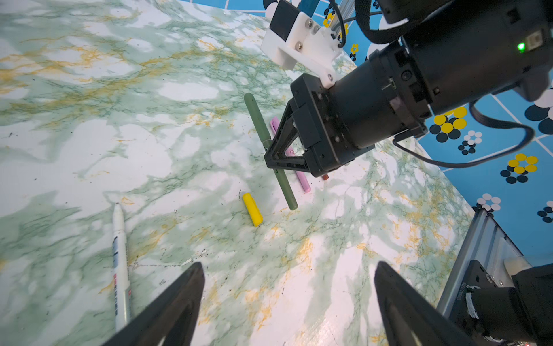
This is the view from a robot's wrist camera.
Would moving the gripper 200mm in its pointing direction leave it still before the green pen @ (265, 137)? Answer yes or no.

No.

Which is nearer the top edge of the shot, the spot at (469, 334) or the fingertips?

The fingertips.

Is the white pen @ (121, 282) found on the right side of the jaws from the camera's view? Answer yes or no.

No.

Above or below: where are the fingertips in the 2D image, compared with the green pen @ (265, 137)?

Below.

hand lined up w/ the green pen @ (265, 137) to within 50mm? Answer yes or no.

Yes.

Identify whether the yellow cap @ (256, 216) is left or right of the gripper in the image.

Left!

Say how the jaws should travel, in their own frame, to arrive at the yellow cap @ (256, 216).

Left 37mm; down 79mm; forward 125mm.

